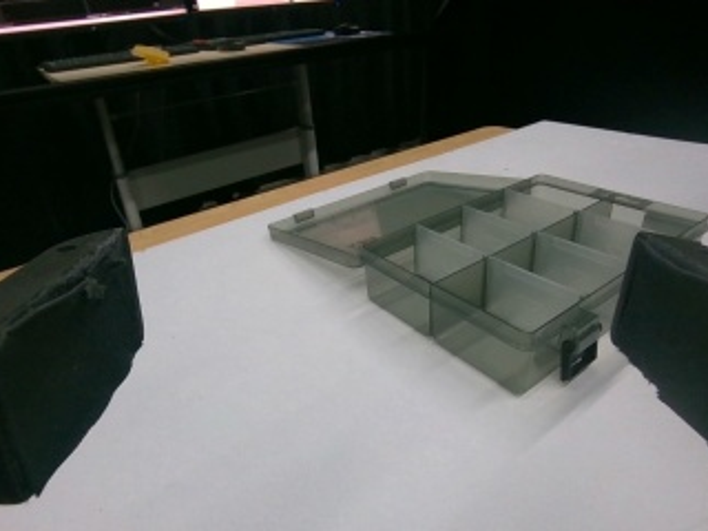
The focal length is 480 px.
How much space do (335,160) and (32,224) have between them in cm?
164.0

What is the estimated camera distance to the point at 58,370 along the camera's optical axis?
0.07 metres

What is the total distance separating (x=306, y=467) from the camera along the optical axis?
0.21m

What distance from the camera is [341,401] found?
9.89 inches

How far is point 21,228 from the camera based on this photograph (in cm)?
155.3

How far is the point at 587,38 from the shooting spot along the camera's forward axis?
100.7cm

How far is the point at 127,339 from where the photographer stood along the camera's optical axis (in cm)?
8.2

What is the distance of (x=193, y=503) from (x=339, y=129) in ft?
8.81

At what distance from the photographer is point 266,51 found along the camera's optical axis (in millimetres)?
1322

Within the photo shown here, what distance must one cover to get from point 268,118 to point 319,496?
2.26 metres

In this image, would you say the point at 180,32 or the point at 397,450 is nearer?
the point at 397,450

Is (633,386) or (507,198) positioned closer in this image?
(633,386)

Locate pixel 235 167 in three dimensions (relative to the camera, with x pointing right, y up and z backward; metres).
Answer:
(-0.483, 0.401, -1.945)

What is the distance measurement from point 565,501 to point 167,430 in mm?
185

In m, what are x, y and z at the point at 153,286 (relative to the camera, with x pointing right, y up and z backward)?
(-0.156, -0.016, -0.369)

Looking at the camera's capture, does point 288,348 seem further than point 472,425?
Yes

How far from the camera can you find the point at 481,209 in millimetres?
382
